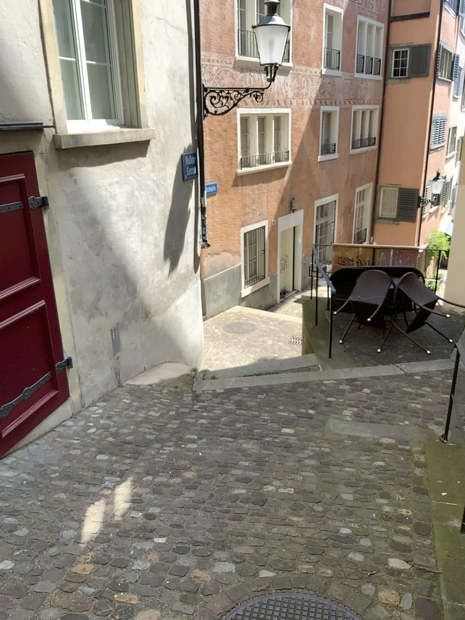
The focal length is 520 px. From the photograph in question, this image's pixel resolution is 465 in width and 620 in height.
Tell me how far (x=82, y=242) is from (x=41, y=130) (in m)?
0.93

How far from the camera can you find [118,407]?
4.55 m

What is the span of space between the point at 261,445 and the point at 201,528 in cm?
115

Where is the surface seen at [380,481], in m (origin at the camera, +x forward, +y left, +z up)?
(3.30, -0.93, -1.11)

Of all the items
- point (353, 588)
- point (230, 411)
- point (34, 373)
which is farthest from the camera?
point (230, 411)

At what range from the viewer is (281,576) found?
2.40 m

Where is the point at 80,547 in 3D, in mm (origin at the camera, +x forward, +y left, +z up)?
(2605, 771, -1200)

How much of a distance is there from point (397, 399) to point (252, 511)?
2.50m

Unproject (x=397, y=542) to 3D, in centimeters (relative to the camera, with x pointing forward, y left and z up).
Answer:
(268, -84, -121)

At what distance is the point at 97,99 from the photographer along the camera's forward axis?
456 centimetres

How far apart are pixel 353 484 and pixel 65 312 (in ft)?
7.98

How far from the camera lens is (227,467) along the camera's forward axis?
3492 mm

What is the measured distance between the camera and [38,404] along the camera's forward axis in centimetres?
382

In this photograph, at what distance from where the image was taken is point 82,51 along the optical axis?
14.4ft

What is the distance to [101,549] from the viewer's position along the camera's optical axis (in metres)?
2.59

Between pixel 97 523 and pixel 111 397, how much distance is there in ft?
6.55

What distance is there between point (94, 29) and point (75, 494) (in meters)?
3.81

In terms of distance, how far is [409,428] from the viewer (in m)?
4.22

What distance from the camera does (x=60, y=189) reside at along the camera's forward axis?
12.7 feet

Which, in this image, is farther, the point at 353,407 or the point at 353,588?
the point at 353,407

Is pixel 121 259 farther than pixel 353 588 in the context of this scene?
Yes

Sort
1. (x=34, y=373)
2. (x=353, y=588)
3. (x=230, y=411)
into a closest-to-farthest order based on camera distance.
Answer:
(x=353, y=588), (x=34, y=373), (x=230, y=411)
